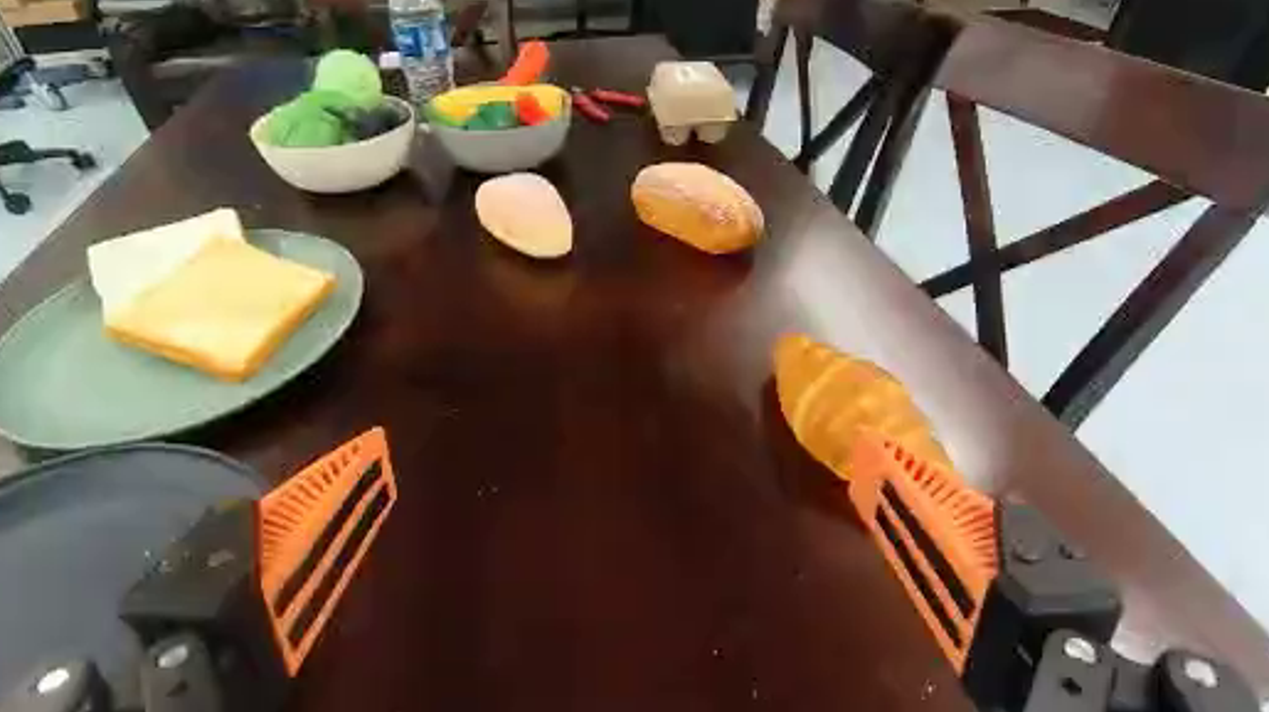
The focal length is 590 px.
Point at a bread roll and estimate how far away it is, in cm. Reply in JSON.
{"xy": [688, 203], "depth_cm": 51.9}
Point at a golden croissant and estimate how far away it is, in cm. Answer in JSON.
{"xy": [831, 390], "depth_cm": 34.9}
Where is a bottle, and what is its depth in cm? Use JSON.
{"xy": [420, 38], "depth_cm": 67.1}
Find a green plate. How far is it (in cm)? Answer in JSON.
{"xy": [60, 388], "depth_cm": 38.5}
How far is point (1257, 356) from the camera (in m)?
1.45
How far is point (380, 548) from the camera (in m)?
0.31
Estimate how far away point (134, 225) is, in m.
0.56
